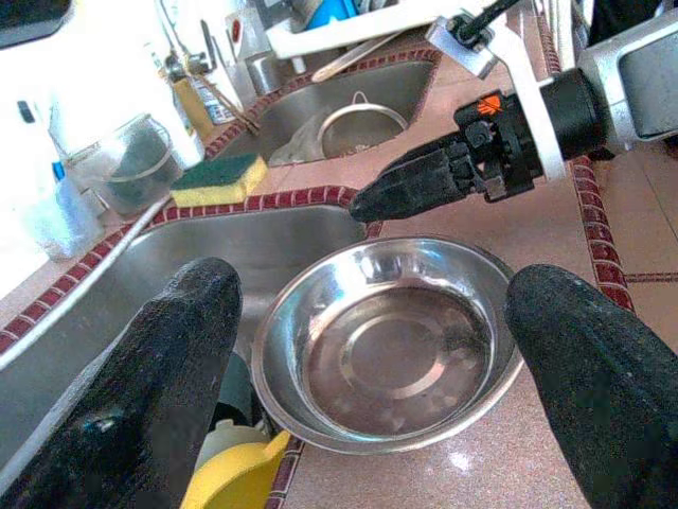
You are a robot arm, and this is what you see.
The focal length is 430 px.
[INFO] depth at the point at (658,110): 206 millimeters.
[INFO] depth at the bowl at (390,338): 255 millimeters.
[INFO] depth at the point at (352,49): 831 millimeters.
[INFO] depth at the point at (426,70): 753 millimeters.
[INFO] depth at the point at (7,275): 455 millimeters.
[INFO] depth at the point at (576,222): 281 millimeters.
